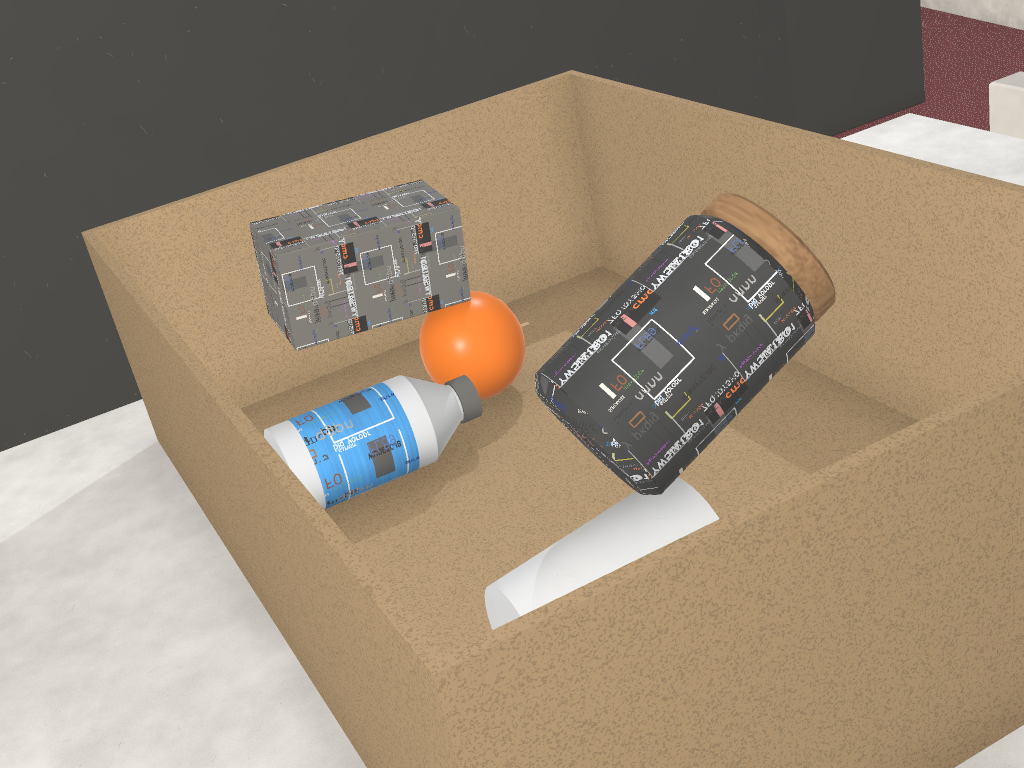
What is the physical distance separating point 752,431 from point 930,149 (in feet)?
1.696

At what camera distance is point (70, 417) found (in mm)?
1242

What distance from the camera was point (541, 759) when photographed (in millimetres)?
439

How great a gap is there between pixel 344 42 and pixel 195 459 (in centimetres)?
58.2

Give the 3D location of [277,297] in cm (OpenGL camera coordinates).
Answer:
(-15.5, 5.7, -85.8)

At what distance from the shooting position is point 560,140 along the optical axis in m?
1.044

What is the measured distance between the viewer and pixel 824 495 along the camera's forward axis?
460 millimetres

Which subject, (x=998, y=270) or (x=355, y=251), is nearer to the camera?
(x=998, y=270)

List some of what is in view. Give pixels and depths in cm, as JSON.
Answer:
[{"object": "box", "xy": [361, 262], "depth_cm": 84.7}]

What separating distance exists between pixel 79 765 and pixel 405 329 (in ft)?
1.519

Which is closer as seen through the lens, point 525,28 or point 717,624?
point 717,624

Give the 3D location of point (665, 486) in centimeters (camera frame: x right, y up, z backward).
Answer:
(7.1, -4.8, -60.2)

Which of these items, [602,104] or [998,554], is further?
[602,104]

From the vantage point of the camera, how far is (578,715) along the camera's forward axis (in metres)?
0.440

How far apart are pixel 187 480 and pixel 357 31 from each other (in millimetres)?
541

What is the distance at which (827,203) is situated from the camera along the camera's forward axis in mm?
793

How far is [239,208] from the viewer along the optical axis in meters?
0.940

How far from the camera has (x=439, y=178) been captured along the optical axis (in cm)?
100.6
